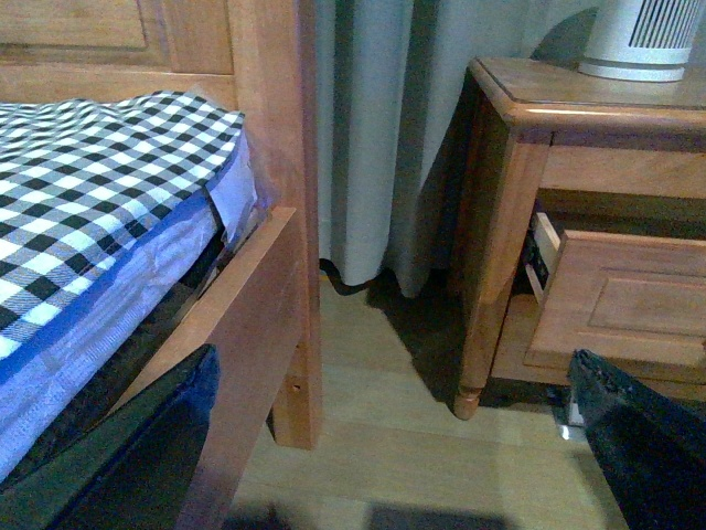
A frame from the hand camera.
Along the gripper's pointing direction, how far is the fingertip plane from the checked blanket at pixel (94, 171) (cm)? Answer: 17.0 cm
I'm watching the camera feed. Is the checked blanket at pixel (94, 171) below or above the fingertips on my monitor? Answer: above
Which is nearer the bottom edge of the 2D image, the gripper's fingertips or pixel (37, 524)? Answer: pixel (37, 524)
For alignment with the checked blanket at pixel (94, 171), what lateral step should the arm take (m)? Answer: 0.158 m left
